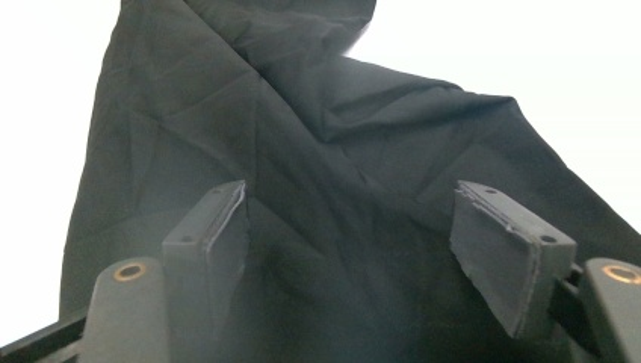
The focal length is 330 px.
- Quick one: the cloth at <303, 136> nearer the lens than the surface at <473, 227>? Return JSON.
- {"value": false}
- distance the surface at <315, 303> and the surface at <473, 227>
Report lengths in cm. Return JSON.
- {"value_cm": 5.3}
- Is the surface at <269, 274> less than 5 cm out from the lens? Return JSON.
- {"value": false}
